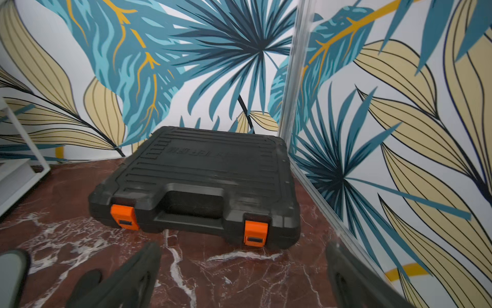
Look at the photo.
[request] How far are the pincers' tips from the black tool case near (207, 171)?
[reply] 10.6 inches
